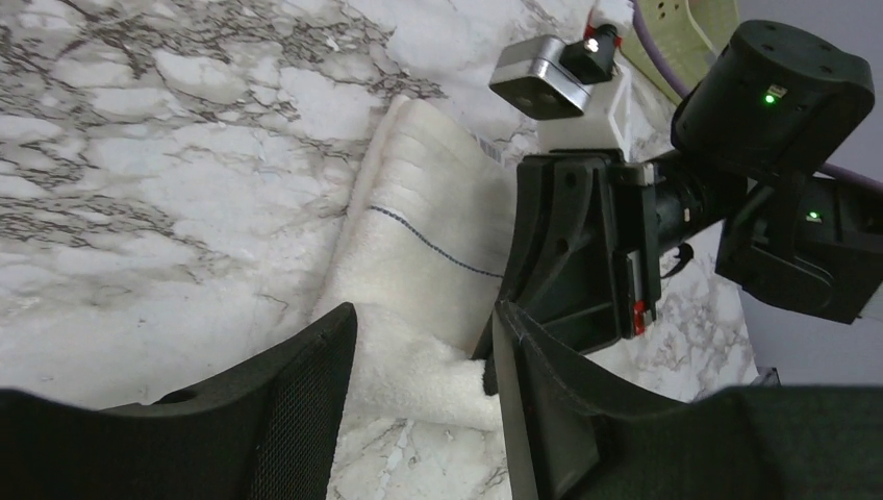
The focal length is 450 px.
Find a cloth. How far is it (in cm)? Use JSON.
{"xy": [421, 254], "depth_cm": 25.8}
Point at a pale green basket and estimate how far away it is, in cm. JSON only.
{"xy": [690, 25], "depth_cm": 48.8}
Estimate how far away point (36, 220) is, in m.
0.168
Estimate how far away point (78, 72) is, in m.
0.184
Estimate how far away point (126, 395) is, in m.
0.176
